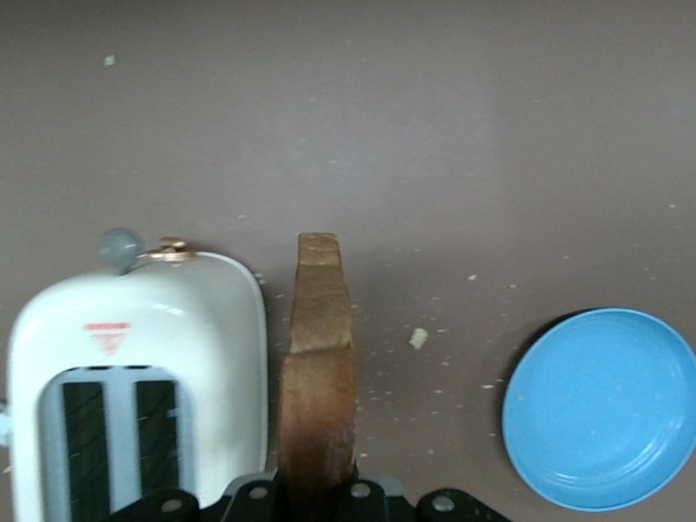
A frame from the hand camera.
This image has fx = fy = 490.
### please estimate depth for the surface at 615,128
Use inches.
I'd say 17.8 in.

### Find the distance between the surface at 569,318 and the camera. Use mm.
About 440 mm.

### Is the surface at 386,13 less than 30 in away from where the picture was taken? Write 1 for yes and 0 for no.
1

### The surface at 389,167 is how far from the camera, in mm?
441 mm from the camera.

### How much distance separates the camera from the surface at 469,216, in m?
0.450 m, roughly.

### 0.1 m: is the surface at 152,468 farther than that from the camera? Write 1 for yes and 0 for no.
1

